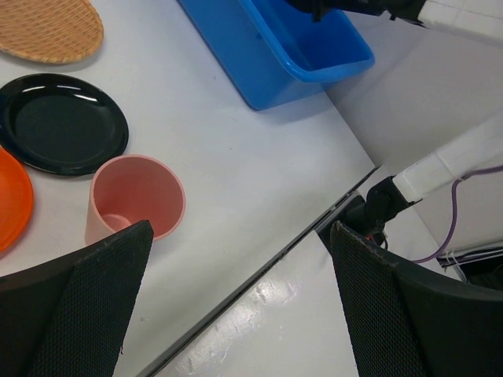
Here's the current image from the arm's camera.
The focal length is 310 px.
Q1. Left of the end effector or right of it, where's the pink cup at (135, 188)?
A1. Left

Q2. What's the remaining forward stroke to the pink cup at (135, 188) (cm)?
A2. About 13.3 centimetres

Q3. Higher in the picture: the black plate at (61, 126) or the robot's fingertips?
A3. The black plate at (61, 126)

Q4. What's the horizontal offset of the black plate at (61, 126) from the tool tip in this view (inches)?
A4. Left: 9.3 inches

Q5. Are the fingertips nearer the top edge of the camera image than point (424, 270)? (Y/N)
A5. Y

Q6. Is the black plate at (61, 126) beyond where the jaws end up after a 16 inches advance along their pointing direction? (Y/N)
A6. N

